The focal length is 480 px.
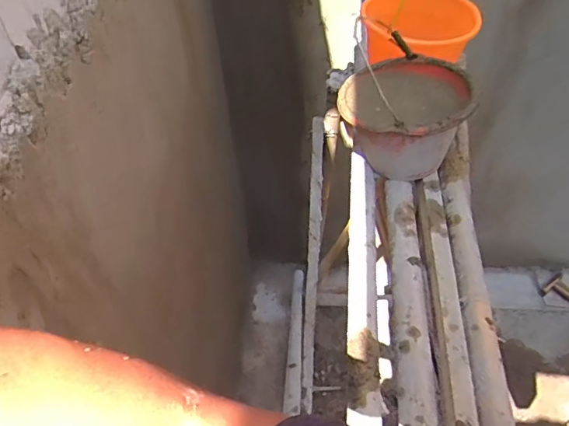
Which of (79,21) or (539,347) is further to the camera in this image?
(539,347)

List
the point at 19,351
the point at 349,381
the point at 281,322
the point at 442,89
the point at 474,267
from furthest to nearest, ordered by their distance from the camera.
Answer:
the point at 281,322, the point at 442,89, the point at 474,267, the point at 349,381, the point at 19,351

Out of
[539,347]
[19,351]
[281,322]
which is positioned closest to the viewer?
[19,351]

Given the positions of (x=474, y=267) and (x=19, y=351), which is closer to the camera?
(x=19, y=351)

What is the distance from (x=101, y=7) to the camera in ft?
3.027

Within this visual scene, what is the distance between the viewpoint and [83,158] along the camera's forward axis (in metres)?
0.881

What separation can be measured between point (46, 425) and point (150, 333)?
43.40 inches

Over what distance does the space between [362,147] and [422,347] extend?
500 millimetres

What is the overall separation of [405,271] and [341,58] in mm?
1393

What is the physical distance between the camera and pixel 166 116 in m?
1.433

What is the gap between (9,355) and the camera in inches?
8.10

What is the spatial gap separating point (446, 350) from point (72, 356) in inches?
28.78

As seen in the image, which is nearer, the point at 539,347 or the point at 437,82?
the point at 437,82

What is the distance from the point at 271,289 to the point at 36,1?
2155 mm

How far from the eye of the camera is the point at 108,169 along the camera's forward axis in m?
0.990

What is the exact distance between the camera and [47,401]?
0.659ft

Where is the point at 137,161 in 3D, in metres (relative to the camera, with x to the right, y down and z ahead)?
(-0.347, -0.122, 1.134)

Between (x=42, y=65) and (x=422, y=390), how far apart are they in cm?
79.5

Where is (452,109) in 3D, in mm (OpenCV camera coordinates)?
(331, -204, 944)

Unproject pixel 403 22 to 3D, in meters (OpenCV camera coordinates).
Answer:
(0.352, -0.560, 1.413)

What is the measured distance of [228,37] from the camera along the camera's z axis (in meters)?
2.142

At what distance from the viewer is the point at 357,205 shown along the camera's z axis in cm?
110.7

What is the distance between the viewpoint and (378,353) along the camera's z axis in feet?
2.775
